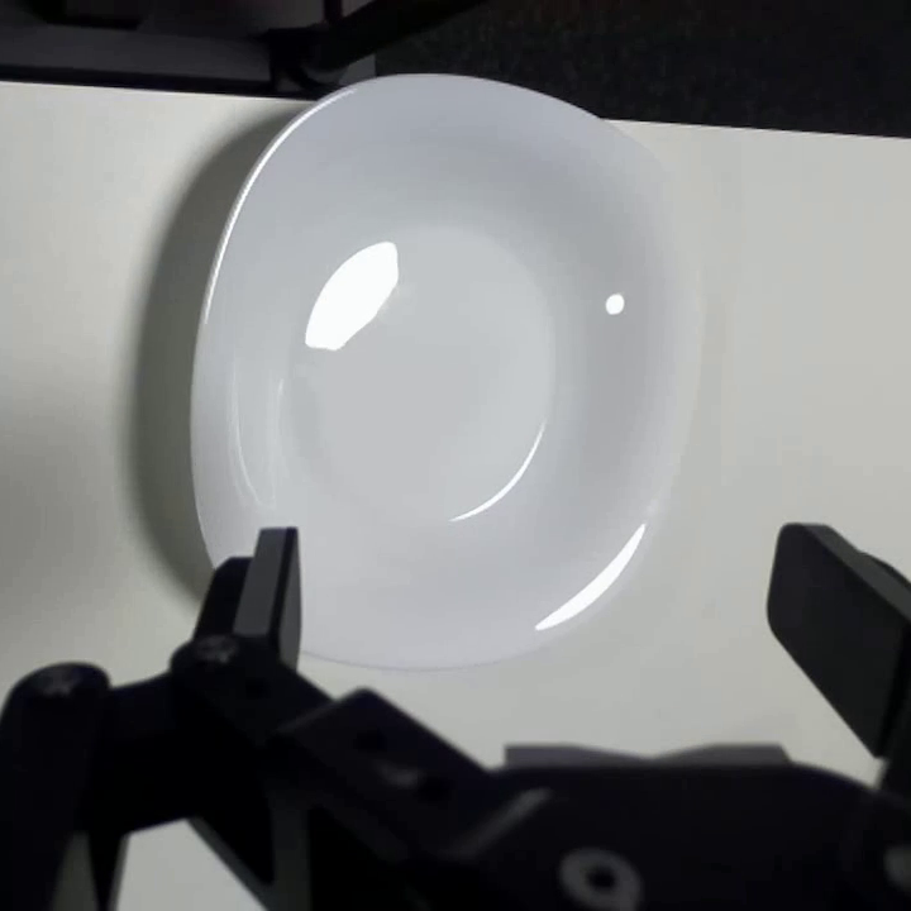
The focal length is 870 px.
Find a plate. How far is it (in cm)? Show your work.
Location: (428, 368)
Edges: (391, 667), (497, 83)
Size in pixels = sqrt((497 - 391)^2 + (667 - 83)^2) = 594 px
True size: about 21.9 cm
Distance from the camera = focal length * true size / size in pixels = 870 * 21.9 / 594 = 32.1 cm
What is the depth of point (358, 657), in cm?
33.8
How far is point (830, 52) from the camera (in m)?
1.44
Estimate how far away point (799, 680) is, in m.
0.49
